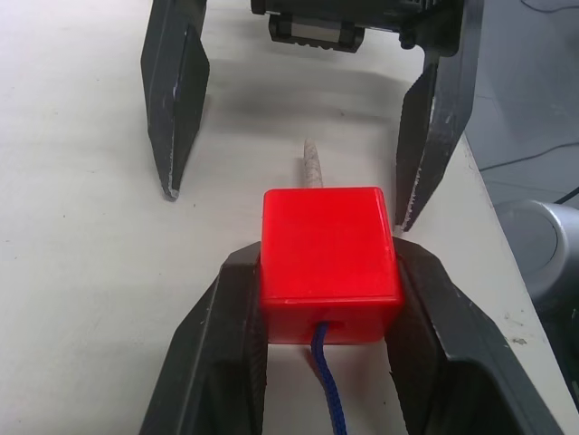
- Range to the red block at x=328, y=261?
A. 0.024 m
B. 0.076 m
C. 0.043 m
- B. 0.076 m
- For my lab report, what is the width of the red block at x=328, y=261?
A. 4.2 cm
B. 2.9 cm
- B. 2.9 cm
